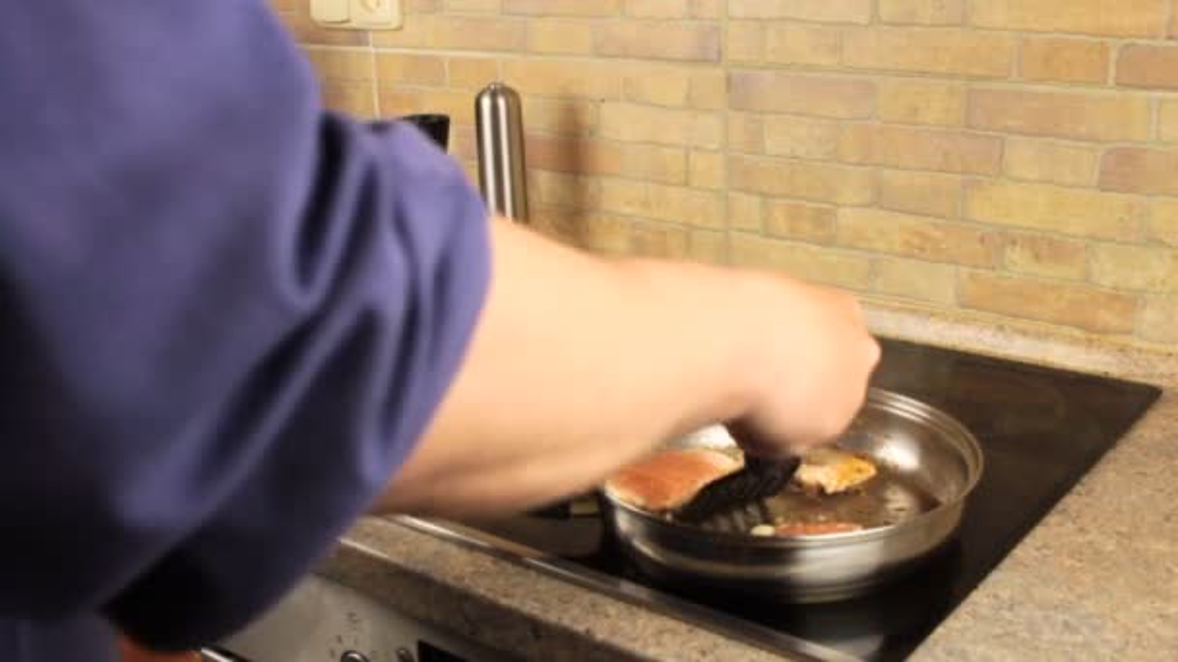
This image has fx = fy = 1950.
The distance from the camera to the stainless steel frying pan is 1.4 meters.
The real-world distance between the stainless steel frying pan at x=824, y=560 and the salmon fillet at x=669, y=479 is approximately 0.2 meters.
